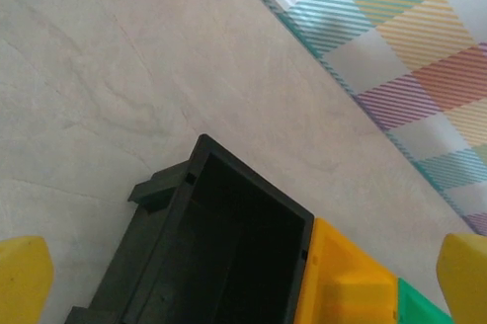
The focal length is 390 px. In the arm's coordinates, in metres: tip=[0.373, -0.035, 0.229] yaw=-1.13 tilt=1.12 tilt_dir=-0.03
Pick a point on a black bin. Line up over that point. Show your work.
Black bin: pixel (216, 266)
Where the gripper would land: (7, 289)
Offset right in the image ≈ 0.153 m
Offset up in the image ≈ 0.022 m
Image right, in the arm's axes = (cos(yaw), sin(yaw)) = (cos(-1.13), sin(-1.13)) = (0.427, -0.904)
Image up, in the arm's axes = (-sin(yaw), cos(yaw)) = (0.904, 0.427)
Move = offset right × image right + offset up × image up = 0.153 × (0.427, -0.904) + 0.022 × (0.904, 0.427) = (0.085, -0.129) m
New position = tip + move = (0.373, -0.035) + (0.085, -0.129) = (0.458, -0.164) m
Length of the move = √(0.085² + (-0.129)²) = 0.154 m
Lined up already (within 0.02 m)? 0.154 ≥ 0.02, so no
